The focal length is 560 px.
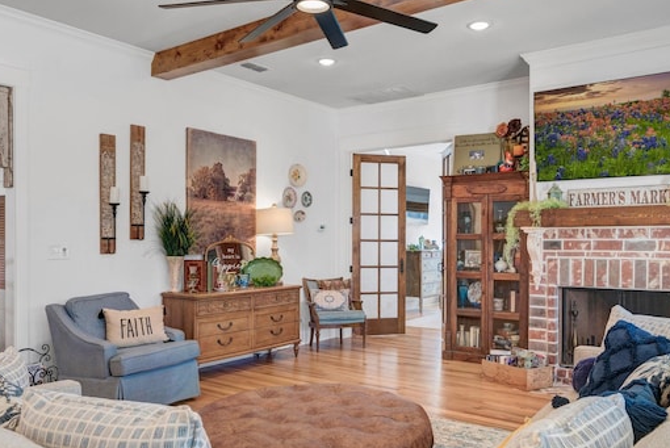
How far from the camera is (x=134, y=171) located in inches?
193

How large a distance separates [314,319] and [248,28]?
3.33 metres

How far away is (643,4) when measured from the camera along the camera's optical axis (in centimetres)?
406

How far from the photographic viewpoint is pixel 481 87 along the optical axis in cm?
612

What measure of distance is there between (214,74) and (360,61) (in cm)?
149

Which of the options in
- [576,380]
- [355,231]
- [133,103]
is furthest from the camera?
[355,231]

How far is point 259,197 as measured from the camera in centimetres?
613

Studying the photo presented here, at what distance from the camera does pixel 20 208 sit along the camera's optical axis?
416 centimetres

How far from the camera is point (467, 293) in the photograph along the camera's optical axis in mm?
5841

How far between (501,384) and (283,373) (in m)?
1.97

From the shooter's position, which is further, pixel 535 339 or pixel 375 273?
pixel 375 273

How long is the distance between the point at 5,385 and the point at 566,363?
4571 millimetres

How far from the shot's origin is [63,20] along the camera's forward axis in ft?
14.3

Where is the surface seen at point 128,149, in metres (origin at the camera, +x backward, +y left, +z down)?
(-4.88, 1.79, -0.64)

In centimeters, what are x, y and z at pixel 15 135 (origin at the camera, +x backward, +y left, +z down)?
(-418, 236, -65)

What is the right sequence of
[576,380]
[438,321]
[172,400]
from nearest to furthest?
[576,380], [172,400], [438,321]

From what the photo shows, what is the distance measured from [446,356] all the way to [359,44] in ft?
10.6

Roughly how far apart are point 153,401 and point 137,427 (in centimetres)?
309

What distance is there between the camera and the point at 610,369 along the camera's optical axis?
2.34 meters

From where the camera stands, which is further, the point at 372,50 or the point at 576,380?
the point at 372,50

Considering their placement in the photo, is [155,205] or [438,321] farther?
[438,321]

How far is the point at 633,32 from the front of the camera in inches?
182

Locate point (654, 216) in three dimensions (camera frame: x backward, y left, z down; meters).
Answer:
(-4.38, -2.52, -0.06)
